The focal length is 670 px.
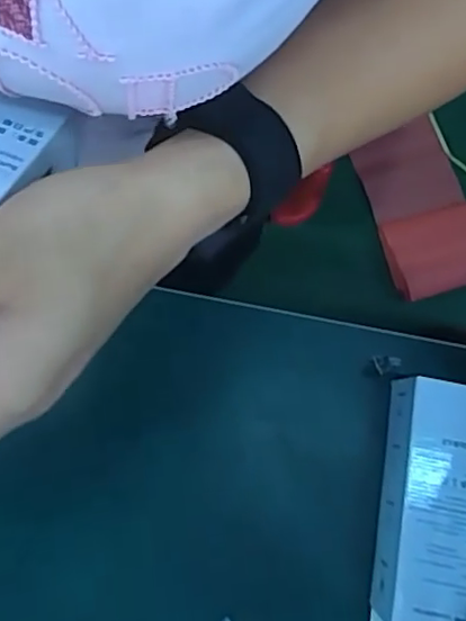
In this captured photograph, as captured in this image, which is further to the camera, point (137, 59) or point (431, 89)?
point (431, 89)

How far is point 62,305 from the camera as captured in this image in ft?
0.689

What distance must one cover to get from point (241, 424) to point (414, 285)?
77.6 centimetres

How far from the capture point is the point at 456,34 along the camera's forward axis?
11.21 inches

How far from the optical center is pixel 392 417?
547 millimetres

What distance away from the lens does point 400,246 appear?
1.312 m

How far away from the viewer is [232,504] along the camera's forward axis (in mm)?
571

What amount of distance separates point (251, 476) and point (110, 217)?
0.398 metres

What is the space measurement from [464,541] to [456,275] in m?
0.882

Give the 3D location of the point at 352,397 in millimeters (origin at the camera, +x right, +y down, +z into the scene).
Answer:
(97, 68, 576)

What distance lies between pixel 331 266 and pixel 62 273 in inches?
46.77

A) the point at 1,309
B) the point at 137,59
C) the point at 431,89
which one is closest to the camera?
the point at 137,59

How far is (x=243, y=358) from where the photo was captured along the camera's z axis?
590mm

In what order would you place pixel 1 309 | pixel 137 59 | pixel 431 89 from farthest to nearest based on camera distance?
1. pixel 431 89
2. pixel 1 309
3. pixel 137 59

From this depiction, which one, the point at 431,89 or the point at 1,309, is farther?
the point at 431,89

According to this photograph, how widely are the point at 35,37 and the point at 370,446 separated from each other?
1.517 feet

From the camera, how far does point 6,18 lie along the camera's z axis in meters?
0.173

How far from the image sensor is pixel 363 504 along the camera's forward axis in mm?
562

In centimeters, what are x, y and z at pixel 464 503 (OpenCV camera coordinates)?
(15.6, 12.7, 49.4)

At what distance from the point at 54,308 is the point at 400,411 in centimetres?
37.4

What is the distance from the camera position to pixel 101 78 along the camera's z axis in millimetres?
187

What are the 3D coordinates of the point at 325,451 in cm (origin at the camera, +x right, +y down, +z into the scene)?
(7.4, 11.0, 57.4)
